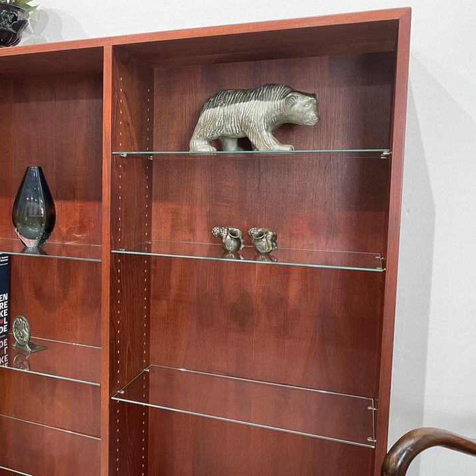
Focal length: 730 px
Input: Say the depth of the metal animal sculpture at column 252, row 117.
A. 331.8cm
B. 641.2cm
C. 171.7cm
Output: C. 171.7cm
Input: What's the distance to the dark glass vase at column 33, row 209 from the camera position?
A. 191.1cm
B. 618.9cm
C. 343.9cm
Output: A. 191.1cm
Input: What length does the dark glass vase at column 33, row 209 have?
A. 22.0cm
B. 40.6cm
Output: A. 22.0cm
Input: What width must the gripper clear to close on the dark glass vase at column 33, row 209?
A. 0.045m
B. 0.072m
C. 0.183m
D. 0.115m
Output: D. 0.115m
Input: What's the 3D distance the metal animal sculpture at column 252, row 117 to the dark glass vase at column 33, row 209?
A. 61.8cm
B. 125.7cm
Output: A. 61.8cm
